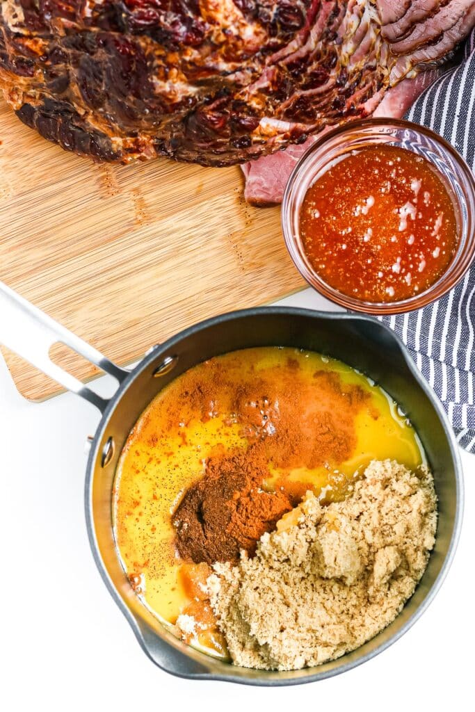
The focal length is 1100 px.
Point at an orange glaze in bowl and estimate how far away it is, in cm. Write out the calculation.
Position in the image: (380, 224)
Opposite edges: (300, 223), (456, 226)
Apparent span = √((456 - 300)² + (226 - 223)²) = 156 px
Real span ≈ 7.8 cm
Depth = focal length · real span / apparent span = 1100 · 7.8 / 156 = 55.0 cm
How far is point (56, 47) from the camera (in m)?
0.495
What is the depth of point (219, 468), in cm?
57.2
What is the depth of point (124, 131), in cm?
52.3
